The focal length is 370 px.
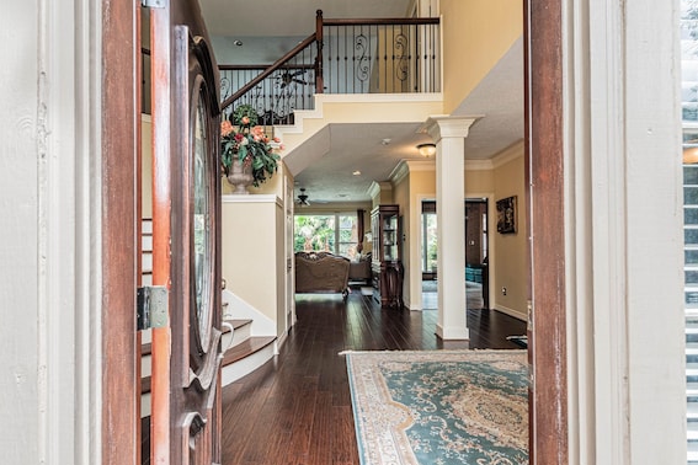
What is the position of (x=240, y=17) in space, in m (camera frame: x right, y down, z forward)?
(-1.82, -3.57, 6.23)

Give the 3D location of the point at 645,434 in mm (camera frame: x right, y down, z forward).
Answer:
(467, 320, 600)

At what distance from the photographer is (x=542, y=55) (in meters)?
0.73

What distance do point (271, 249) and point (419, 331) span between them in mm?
2248

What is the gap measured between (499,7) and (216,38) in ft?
18.4

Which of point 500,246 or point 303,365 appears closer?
point 303,365

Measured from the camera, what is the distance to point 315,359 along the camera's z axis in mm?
3507

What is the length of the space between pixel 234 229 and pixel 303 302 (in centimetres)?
416

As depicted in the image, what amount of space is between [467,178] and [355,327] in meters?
3.42

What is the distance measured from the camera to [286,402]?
8.16 feet

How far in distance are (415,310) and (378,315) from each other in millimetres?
758

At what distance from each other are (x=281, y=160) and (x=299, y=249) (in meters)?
9.31

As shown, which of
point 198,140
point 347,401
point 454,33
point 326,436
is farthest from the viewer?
point 454,33

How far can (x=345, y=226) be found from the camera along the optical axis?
530 inches

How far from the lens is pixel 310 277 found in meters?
8.57

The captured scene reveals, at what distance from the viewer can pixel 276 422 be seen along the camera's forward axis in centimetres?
220

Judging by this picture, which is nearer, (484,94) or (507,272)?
(484,94)

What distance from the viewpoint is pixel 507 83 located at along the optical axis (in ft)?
11.3

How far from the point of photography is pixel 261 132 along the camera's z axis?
369cm

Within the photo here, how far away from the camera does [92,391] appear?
61 centimetres

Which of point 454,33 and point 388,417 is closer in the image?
point 388,417

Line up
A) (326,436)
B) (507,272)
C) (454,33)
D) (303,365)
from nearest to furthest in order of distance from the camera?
1. (326,436)
2. (303,365)
3. (454,33)
4. (507,272)

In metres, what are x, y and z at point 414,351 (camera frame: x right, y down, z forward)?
(0.66, 1.21, 3.78)
